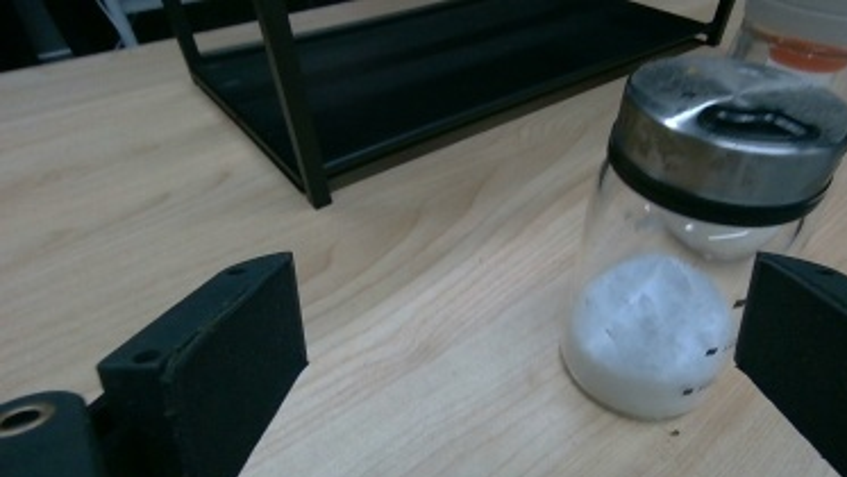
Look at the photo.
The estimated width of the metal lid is 45 millimetres.
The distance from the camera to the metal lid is 97 millimetres.
